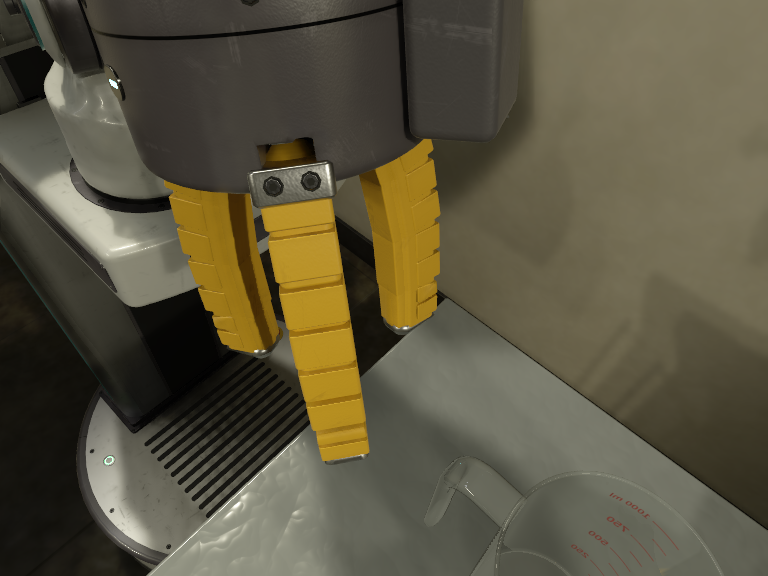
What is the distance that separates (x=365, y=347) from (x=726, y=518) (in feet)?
3.765

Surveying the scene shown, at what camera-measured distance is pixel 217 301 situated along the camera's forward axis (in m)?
0.213

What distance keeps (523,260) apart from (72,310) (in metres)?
0.923

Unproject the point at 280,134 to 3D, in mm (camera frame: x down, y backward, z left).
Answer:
(-34, -118, 23)

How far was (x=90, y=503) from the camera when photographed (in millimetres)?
986

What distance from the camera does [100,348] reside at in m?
0.875

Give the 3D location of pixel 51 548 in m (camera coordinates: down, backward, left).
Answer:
(0.565, -1.152, 0.721)

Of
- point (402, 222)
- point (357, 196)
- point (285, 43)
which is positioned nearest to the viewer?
point (285, 43)

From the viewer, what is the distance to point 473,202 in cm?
125.8

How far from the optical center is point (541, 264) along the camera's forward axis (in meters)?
1.222

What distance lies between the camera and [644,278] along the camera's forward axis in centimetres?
105.5

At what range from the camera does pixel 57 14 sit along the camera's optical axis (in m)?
0.358

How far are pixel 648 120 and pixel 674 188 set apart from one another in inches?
5.01

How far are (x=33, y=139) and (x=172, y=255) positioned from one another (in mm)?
207

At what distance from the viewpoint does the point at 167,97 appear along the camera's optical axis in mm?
117

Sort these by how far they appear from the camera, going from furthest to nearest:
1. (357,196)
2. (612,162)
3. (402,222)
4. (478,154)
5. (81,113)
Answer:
(357,196) → (478,154) → (612,162) → (81,113) → (402,222)

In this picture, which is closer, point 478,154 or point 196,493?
point 196,493

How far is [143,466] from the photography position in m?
1.034

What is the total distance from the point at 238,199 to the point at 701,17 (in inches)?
32.66

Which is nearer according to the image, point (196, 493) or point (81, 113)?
point (81, 113)

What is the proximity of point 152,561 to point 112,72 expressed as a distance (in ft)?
3.391

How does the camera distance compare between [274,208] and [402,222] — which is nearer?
[274,208]

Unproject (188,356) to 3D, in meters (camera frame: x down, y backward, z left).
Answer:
(0.139, -1.076, 0.396)
